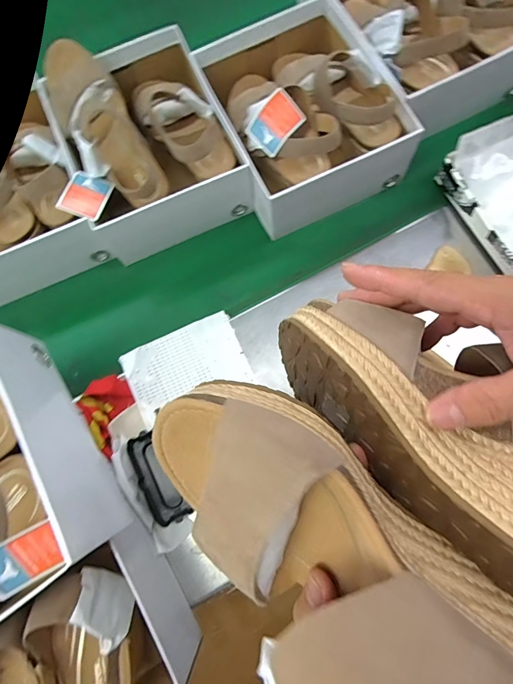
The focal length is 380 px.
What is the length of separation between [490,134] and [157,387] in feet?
1.863

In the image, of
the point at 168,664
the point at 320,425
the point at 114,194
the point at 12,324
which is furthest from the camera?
the point at 12,324

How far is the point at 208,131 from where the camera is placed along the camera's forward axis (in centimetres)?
47.4

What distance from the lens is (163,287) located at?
1.872 feet

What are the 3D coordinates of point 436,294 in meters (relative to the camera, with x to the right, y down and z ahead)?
(0.089, -0.023, 0.188)

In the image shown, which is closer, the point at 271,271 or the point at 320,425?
the point at 320,425

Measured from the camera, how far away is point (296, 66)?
55.3cm

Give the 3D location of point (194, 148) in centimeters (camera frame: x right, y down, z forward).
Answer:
(-7.9, -24.4, 48.1)

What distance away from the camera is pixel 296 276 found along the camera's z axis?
22.27 inches

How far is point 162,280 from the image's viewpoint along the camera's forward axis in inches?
22.54

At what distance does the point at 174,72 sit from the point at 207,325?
406mm

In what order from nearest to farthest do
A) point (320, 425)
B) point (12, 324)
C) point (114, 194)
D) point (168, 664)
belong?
point (320, 425)
point (168, 664)
point (114, 194)
point (12, 324)

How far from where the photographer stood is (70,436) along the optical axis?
380 millimetres

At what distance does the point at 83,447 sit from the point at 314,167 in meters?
0.440

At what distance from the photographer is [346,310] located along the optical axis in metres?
0.229

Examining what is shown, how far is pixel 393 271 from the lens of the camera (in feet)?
0.644

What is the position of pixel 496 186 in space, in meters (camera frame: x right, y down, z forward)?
(0.325, -0.210, 0.515)

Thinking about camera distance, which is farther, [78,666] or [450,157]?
[450,157]

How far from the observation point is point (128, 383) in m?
0.502

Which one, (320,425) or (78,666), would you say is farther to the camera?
(78,666)

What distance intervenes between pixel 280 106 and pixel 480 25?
0.956 ft

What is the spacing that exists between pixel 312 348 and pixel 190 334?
0.328 meters

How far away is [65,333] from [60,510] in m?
0.337
